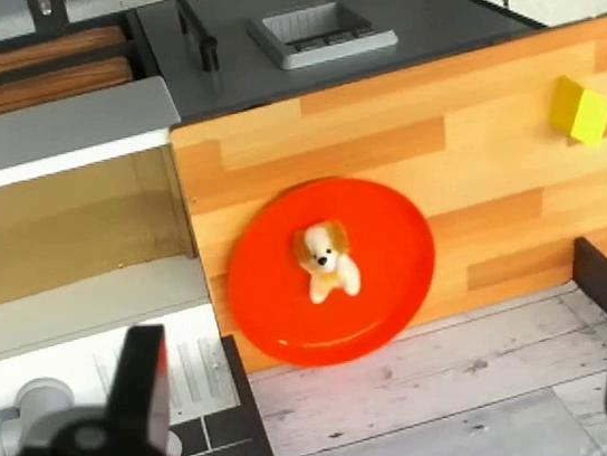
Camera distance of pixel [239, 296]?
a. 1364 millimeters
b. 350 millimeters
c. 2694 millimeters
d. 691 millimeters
d. 691 millimeters
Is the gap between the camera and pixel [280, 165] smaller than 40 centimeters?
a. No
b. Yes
a. No
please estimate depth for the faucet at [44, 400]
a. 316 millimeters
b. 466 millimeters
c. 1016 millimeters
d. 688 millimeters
d. 688 millimeters
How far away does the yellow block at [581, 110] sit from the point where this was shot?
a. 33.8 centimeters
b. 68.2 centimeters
b. 68.2 centimeters
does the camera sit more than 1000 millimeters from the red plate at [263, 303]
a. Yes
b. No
b. No
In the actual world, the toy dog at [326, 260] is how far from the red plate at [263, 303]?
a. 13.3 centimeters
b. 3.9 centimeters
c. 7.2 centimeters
c. 7.2 centimeters
